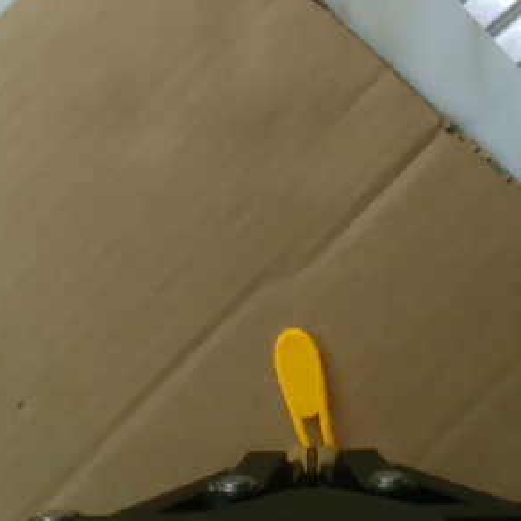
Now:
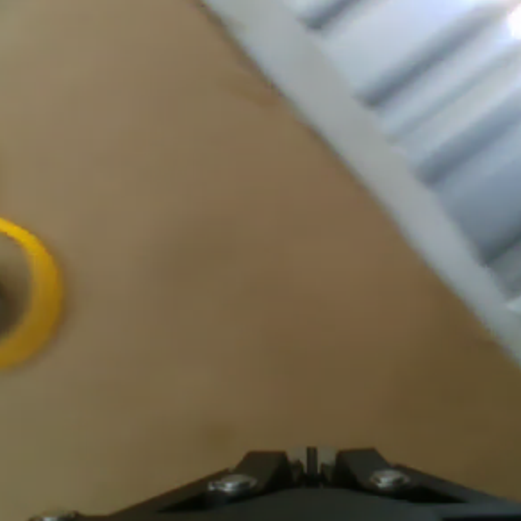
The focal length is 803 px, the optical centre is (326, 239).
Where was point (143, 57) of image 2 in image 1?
[507, 285]
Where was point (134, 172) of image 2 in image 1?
[505, 410]
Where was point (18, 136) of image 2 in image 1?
[375, 378]
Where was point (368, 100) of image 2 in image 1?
out of view
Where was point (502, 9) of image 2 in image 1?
out of view
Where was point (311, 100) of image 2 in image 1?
out of view
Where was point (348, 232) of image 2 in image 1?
out of view
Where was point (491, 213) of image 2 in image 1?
out of view
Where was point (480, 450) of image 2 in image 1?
out of view
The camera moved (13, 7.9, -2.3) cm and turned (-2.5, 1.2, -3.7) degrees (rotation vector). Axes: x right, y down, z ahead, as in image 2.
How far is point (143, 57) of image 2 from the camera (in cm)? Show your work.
Match in image 1: (507, 285)
Lens distortion: small
Without the rotation = (507, 285) rotated by (2.5, -1.2, 3.7) degrees = (487, 261)
Shift in x = 487 - 143 = 344 px
Pixels from centre = 487 - 326 = 161 px
Depth = (focal length · move right - pixels from centre · move ahead) / shift = (803 · 13 - 161 · (-2.3)) / 344 = (10439 - (-370.3)) / 344 = 10809.3 / 344 = 31.4 cm
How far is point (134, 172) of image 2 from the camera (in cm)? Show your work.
Match in image 1: (505, 410)
Lens distortion: small
Without the rotation = (505, 410) rotated by (2.5, -1.2, 3.7) degrees = (476, 384)
Shift in x = 476 - 134 = 342 px
Pixels from centre = 476 - 326 = 150 px
Depth = (focal length · move right - pixels from centre · move ahead) / shift = (803 · 13 - 150 · (-2.3)) / 342 = (10439 - (-345)) / 342 = 10784 / 342 = 31.5 cm
